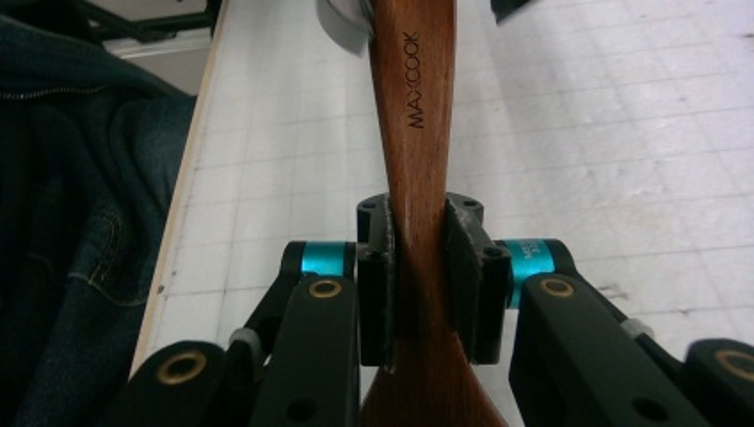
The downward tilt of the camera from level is 60°.
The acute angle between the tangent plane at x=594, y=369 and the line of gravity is 49°.
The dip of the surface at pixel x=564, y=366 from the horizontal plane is 83°.
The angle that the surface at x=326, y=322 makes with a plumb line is 52°.
